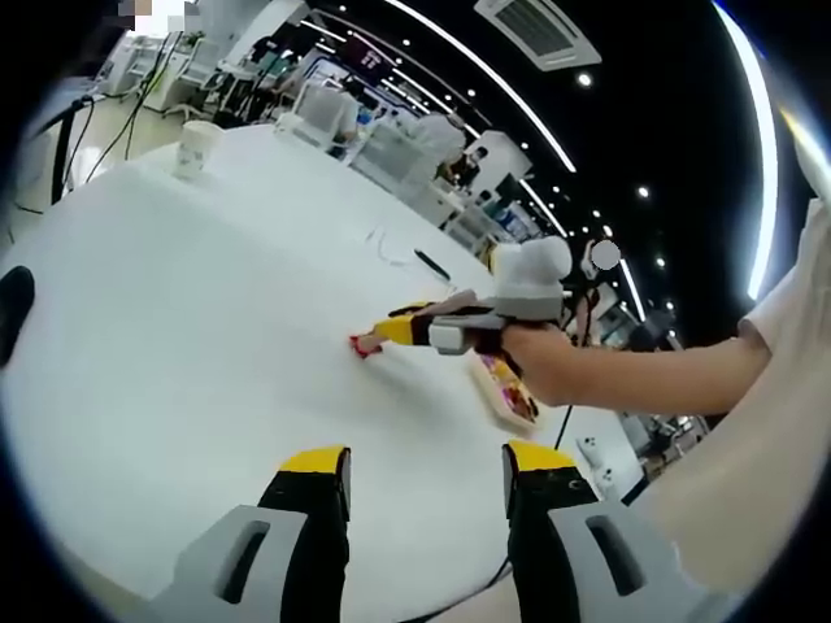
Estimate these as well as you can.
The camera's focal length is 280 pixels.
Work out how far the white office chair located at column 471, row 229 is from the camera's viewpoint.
about 315.5 centimeters

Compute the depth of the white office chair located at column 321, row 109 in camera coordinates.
about 143.1 centimeters

